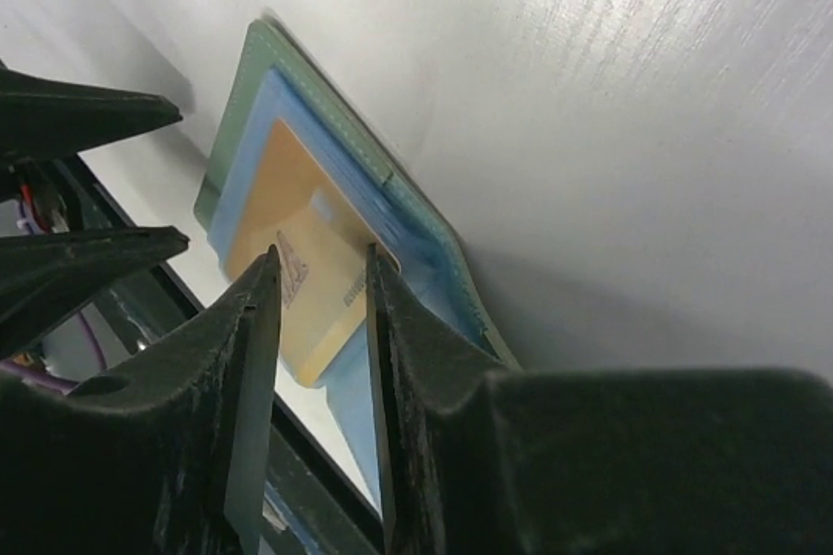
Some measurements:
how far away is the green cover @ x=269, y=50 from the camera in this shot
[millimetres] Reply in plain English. 168 mm, roughly.
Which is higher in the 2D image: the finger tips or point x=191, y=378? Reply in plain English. The finger tips are higher in the 2D image.
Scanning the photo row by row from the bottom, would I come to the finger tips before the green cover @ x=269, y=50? Yes.
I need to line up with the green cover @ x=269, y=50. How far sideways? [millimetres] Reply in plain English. Looks like 15 mm to the left.
